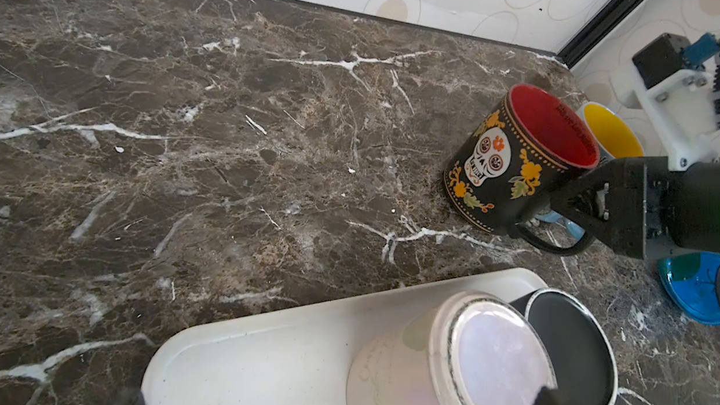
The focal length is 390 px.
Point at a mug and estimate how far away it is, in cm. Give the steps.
Location: (531, 146)
Opposite edges: (477, 128), (549, 191)
Size in the image = √((549 − 477)² + (191 − 128)²) = 96 px
Physical size ≈ 8.6 cm
Distance = focal length × physical size ÷ size in the image = 390 × 8.6 ÷ 96 = 34.9 cm
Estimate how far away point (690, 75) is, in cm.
27.0
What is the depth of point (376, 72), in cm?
49.6
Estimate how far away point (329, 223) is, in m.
0.356
